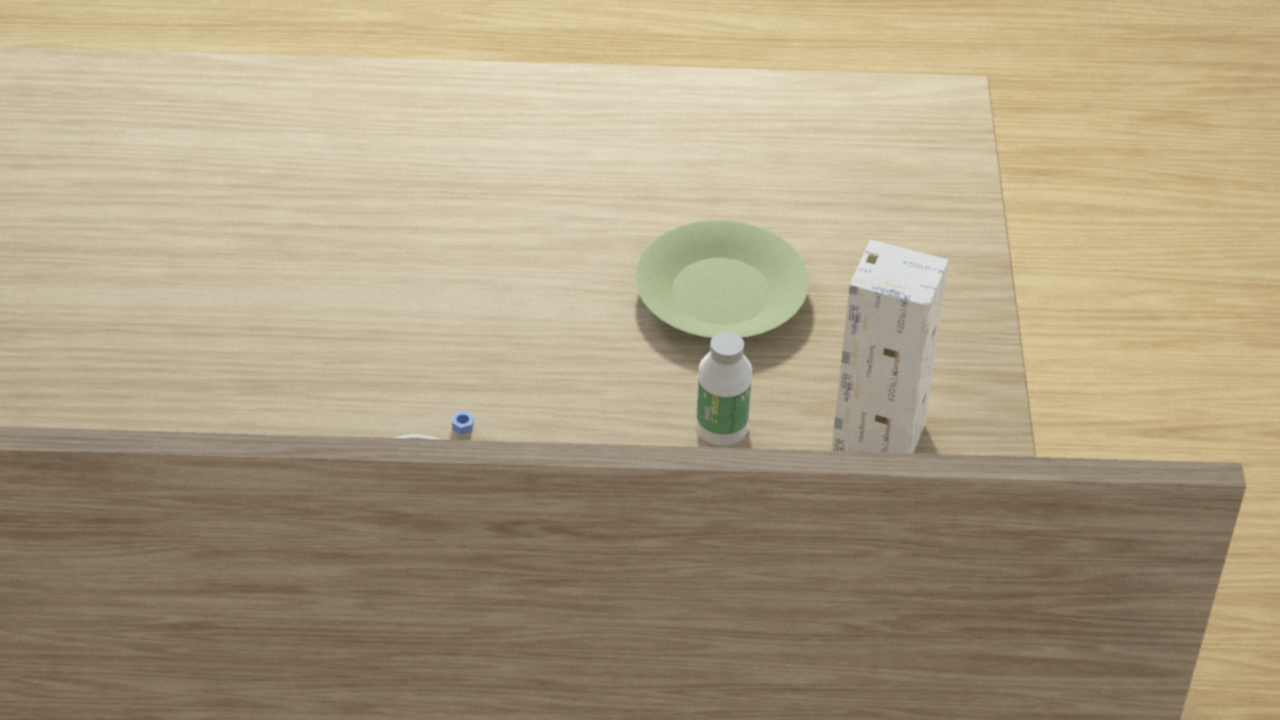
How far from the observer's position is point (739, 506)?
1617mm

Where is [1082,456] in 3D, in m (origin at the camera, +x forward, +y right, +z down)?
(3.219, 0.562, 0.122)

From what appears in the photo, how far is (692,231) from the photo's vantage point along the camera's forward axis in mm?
2543

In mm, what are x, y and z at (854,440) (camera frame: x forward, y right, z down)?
(2339, 198, 74)

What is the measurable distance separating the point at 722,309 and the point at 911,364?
0.953 ft

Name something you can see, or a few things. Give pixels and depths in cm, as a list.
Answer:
- box (888, 350): 224.7 cm
- nut (462, 418): 237.1 cm

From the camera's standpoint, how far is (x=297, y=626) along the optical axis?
171.0 cm

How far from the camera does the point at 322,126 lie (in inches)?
105.32

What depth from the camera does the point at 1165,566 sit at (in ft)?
5.414

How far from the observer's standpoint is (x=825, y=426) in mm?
2380

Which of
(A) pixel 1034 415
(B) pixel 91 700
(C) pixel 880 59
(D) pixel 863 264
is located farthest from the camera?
(C) pixel 880 59

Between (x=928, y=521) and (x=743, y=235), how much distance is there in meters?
0.951

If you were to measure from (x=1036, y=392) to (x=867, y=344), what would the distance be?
109.5cm

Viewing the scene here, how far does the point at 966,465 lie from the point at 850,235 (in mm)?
989

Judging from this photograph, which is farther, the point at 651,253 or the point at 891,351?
the point at 651,253

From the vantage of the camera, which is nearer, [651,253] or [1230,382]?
[651,253]

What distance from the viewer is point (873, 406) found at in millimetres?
2300

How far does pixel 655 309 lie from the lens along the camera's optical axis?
2.458 metres
